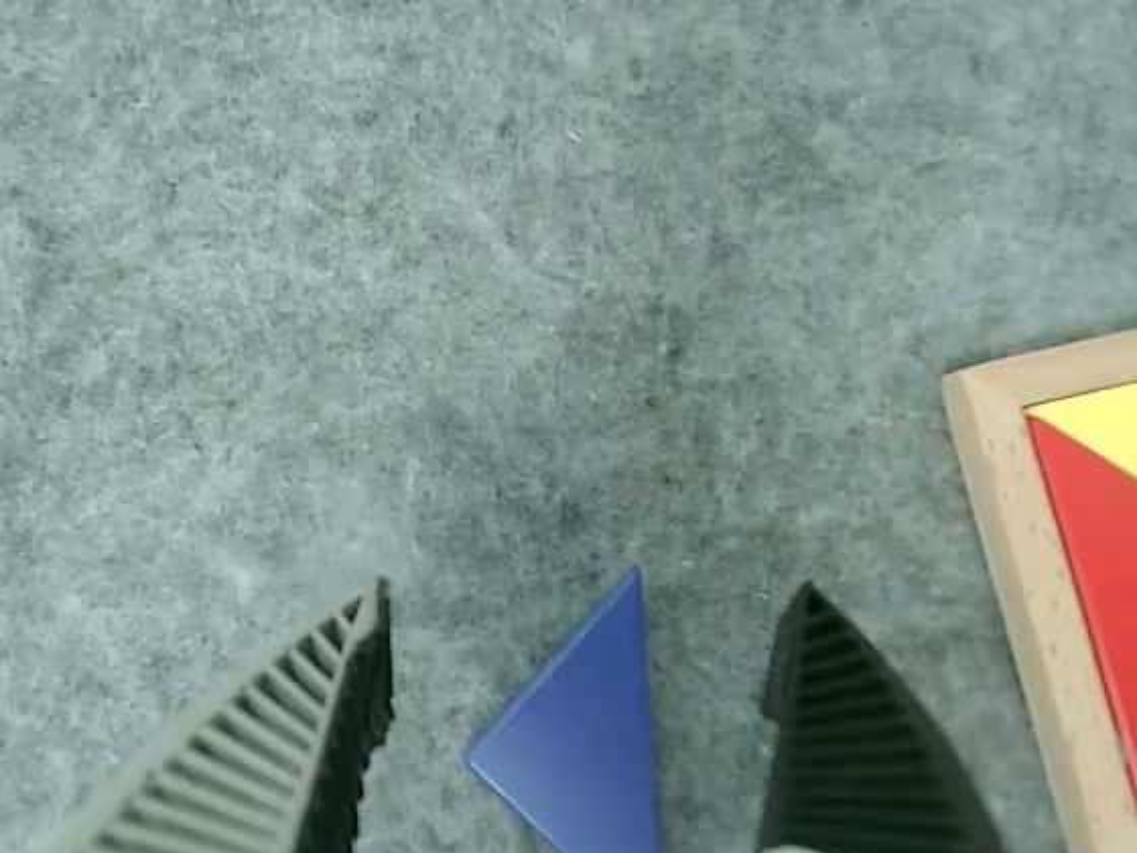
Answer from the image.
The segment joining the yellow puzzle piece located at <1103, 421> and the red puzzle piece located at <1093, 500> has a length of 1.5 cm.
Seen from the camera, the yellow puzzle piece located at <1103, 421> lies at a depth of 17.5 cm.
